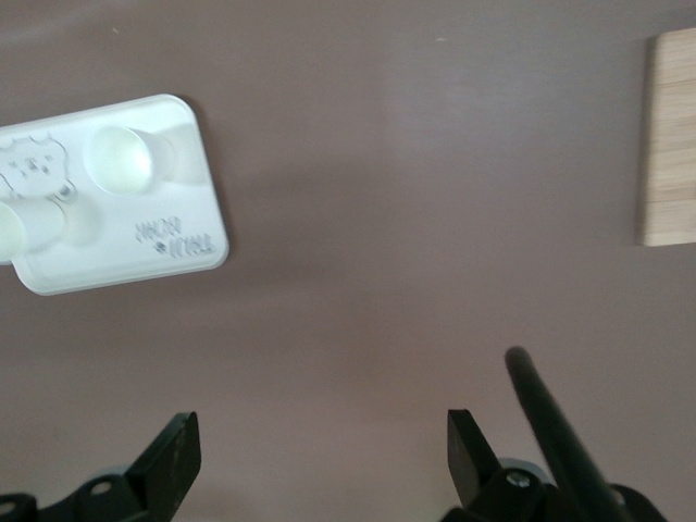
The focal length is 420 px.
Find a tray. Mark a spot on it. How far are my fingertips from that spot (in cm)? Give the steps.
Where the fingertips would meet: at (322, 415), depth ≈ 16.4 cm
Tray: at (185, 245), depth ≈ 56.6 cm
Ahead = object depth − fingertip depth = 56.6 − 16.4 = 40.2 cm
Right of the fingertips ≈ -21.2 cm
Down from the fingertips ≈ -8.3 cm
Distance = √(ahead² + right² + down²) = √(40.2² + (-21.2)² + (-8.3)²) = 46.2 cm
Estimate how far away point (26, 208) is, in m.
0.511
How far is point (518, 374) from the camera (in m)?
0.163
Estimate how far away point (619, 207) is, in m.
0.514
